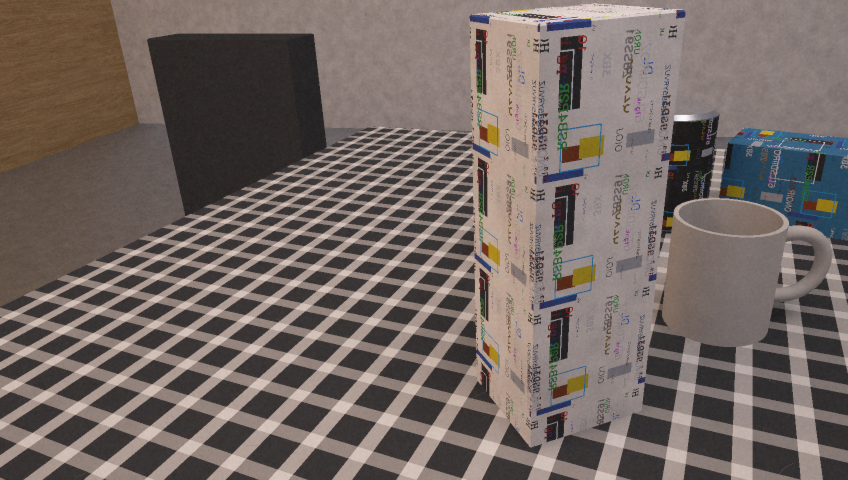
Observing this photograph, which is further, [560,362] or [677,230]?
[677,230]

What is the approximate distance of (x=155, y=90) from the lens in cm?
441.7

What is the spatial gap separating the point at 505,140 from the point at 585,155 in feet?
0.13

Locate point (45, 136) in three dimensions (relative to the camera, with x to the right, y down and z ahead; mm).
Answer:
(-2279, -623, 3824)

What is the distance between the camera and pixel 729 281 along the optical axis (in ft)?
1.31

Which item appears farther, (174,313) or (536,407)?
(174,313)

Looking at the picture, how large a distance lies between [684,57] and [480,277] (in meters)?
3.47

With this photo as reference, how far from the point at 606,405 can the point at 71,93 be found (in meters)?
4.42

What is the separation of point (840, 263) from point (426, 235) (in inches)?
13.74

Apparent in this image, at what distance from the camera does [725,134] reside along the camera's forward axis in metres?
3.49

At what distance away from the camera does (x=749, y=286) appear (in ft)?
1.31

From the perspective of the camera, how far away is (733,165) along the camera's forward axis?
0.59 meters

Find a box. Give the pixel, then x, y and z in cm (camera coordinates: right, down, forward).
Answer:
(569, 206), at (6.7, -1.5, 29.1)

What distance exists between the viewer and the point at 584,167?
286 millimetres

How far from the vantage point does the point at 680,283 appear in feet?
1.38

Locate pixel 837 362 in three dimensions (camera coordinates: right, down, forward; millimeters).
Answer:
(258, 76, 396)

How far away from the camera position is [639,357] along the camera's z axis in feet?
1.13

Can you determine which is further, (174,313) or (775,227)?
(174,313)
